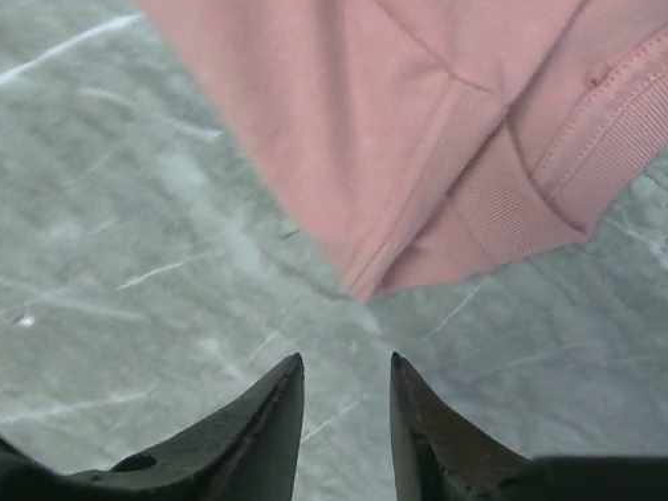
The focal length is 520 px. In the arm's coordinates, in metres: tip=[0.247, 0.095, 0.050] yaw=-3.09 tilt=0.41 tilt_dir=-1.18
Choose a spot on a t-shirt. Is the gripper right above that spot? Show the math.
T-shirt: at (366, 94)
Spot straight below the gripper: (365, 300)
Gap right in the image ≈ 0.002 m
Gap up in the image ≈ 0.069 m
Image right, in the arm's axes = (cos(yaw), sin(yaw)) = (cos(-3.09), sin(-3.09)) = (-0.999, -0.052)
Image up, in the arm's axes = (-sin(yaw), cos(yaw)) = (0.052, -0.999)
Move = gap right × image right + gap up × image up = 0.002 × (-0.999, -0.052) + 0.069 × (0.052, -0.999) = (0.002, -0.069) m
Target = tip + move = (0.247, 0.095) + (0.002, -0.069) = (0.249, 0.026) m
Length of the move = √(0.002² + (-0.069)²) = 0.069 m
Lined up (within 0.02 m)? 0.069 ≥ 0.02, so no
